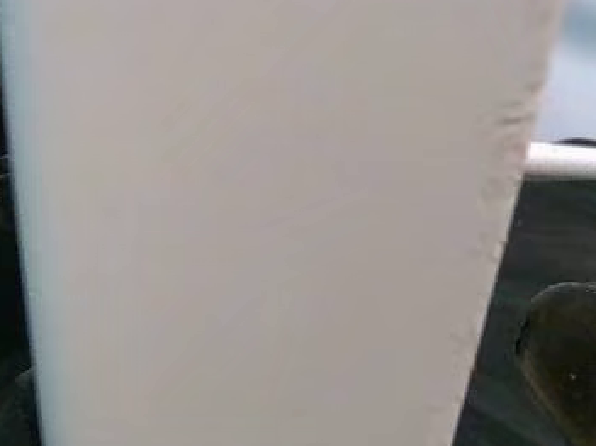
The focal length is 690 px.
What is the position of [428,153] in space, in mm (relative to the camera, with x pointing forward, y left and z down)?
(55, -10, -5)

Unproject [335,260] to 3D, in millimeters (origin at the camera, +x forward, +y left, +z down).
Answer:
(57, -3, 3)

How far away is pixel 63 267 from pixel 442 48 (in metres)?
0.034

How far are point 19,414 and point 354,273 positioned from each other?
0.118 feet

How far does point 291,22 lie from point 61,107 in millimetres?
18

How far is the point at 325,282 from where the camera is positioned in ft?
0.187

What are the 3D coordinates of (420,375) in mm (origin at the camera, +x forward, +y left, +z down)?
(61, -11, 14)

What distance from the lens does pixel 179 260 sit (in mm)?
55

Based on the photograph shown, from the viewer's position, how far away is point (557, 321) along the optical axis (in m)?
0.094

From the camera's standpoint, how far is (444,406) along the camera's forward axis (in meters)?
0.062

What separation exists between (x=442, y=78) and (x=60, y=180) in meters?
0.031

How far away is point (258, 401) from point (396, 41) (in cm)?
3.2

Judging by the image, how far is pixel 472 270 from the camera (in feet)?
0.192

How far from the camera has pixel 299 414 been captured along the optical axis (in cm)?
6.0

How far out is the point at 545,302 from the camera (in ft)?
0.329

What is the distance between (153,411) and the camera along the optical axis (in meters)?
0.059

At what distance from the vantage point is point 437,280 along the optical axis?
5.8 cm
